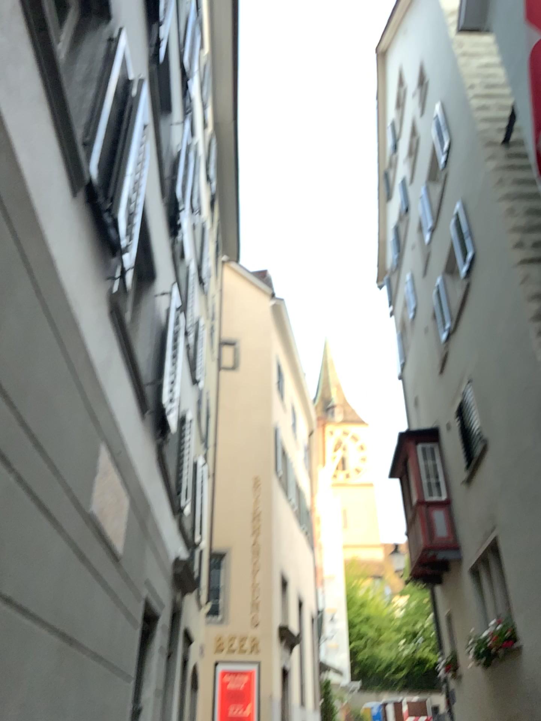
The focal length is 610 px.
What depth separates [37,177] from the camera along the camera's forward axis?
2400 mm

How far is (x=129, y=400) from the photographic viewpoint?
4.40 m

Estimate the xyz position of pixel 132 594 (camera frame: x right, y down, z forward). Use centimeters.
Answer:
(-102, 172, 445)

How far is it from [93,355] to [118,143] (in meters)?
1.27

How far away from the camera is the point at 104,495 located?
371 cm

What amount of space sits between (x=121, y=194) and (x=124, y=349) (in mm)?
1064

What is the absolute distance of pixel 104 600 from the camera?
3.70 meters

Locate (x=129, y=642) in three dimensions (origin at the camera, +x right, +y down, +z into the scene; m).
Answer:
(-1.03, 2.05, 4.40)

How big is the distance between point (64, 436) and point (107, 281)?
1.17 meters

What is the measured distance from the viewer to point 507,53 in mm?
3443

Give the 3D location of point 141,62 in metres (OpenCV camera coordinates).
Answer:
(-0.98, -2.23, 4.57)

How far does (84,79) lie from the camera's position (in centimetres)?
327

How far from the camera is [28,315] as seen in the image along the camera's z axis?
2297 mm

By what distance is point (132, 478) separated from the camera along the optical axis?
4398mm

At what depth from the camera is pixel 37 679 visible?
97.3 inches
